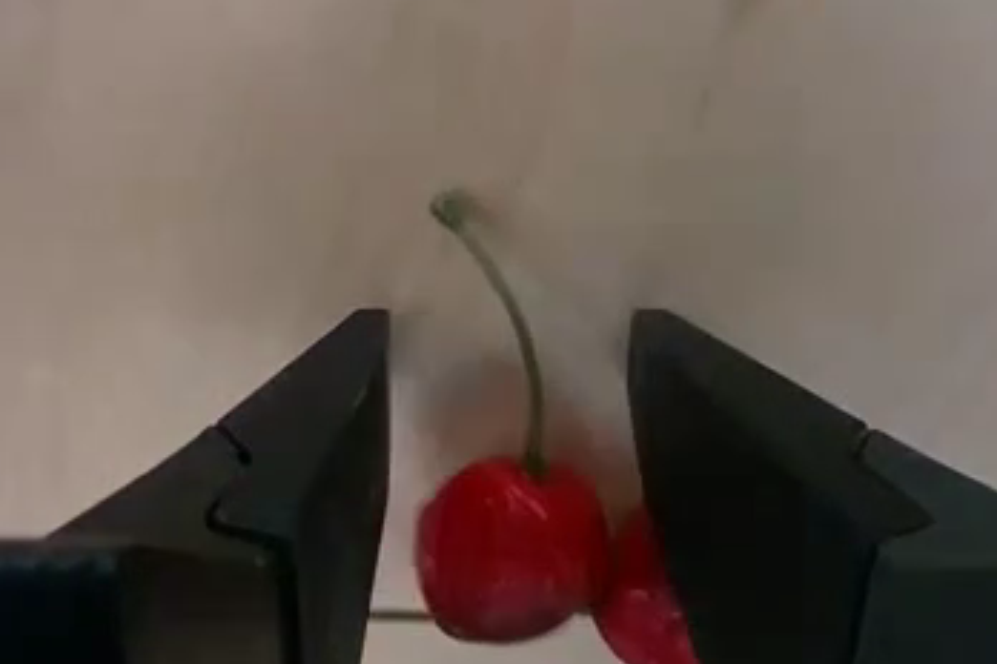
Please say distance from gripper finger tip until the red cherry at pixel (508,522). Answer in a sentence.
The red cherry at pixel (508,522) is located 1.9cm from the end effector's fingertips.

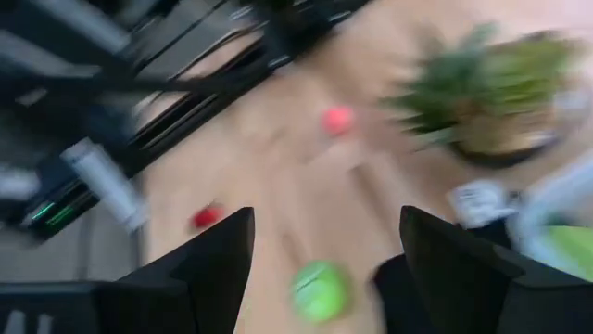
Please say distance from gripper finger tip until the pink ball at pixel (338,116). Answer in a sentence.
The pink ball at pixel (338,116) is located 25.7cm from the end effector's fingertips.

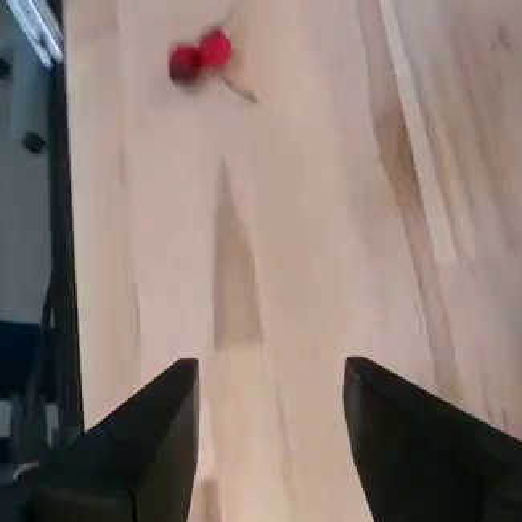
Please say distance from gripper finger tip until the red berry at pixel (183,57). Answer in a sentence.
The red berry at pixel (183,57) is located 26.7cm from the end effector's fingertips.

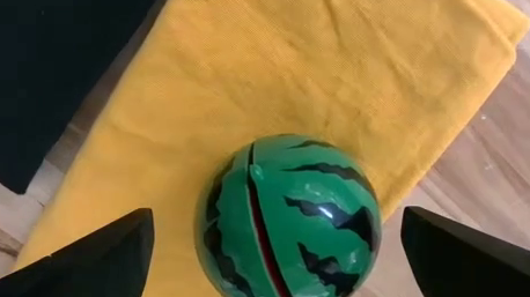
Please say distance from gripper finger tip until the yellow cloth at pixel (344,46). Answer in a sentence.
The yellow cloth at pixel (344,46) is located 7.0cm from the end effector's fingertips.

